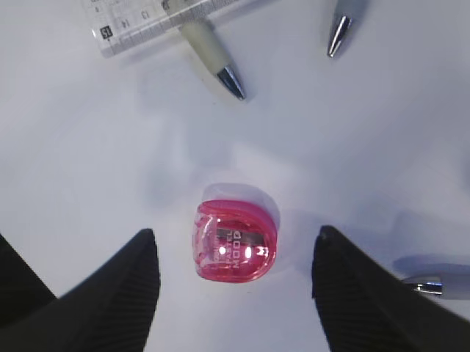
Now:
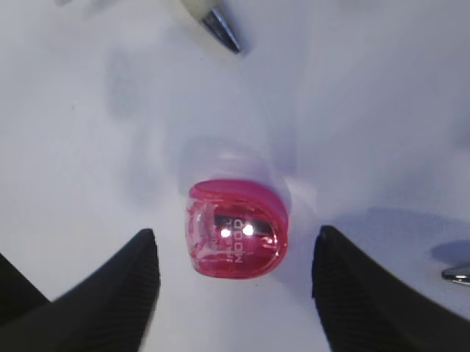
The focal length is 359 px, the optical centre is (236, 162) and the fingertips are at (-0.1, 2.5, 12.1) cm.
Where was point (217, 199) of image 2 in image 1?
[220, 214]
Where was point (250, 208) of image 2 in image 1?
[247, 223]
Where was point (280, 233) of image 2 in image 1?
[270, 244]
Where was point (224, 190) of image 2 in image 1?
[226, 207]
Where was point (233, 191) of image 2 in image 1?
[234, 208]
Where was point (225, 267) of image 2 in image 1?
[224, 272]
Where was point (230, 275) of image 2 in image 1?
[228, 279]
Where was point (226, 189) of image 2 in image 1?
[228, 206]
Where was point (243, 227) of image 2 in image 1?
[240, 238]
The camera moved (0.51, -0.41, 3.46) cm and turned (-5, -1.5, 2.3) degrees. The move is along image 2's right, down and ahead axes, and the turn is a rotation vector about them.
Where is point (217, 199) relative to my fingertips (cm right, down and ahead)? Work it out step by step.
In image 1: (220, 214)
Lens distortion: small
With the camera's turn undone = (220, 214) rotated by (5, 1.5, -2.3) degrees = (231, 183)
Disparity in y = 183 − 199 = -16 px
Pixels from centre = 183 − 162 = 21 px
Depth = (focal length × move down − pixels from centre × move ahead) / disparity = (359 × (-0.41) − 21 × 3.46) / (-16) = (-147.19 − 72.66) / (-16) = -219.85 / (-16) = 13.7 cm
Right of the camera = (x − centre x) × depth / focal length = (217 − 236) × 13.7 / 359 = -0.7 cm
Down from the camera = (y − centre y) × depth / focal length = (199 − 162) × 13.7 / 359 = 1.4 cm
Offset = (right, down, depth) − fingertips = (-0.7, 1.4, 13.7) − (-0.1, 2.5, 12.1) = (-0.6, -1.1, 1.6) cm
Between the fingers? no
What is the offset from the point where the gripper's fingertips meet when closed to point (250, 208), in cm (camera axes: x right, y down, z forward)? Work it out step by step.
In image 1: (247, 223)
Lens distortion: small
With the camera's turn undone = (247, 223) rotated by (5, 1.5, -2.3) degrees = (258, 191)
Disparity in y = 191 − 208 = -17 px
Pixels from centre = 191 − 162 = 29 px
Depth = (focal length × move down − pixels from centre × move ahead) / disparity = (359 × (-0.41) − 29 × 3.46) / (-17) = (-147.19 − 100.34) / (-17) = -247.53 / (-17) = 14.6 cm
Right of the camera = (x − centre x) × depth / focal length = (250 − 236) × 14.6 / 359 = 0.6 cm
Down from the camera = (y − centre y) × depth / focal length = (208 − 162) × 14.6 / 359 = 1.9 cm
Offset = (right, down, depth) − fingertips = (0.6, 1.9, 14.6) − (-0.1, 2.5, 12.1) = (0.7, -0.6, 2.5) cm
Between the fingers? no
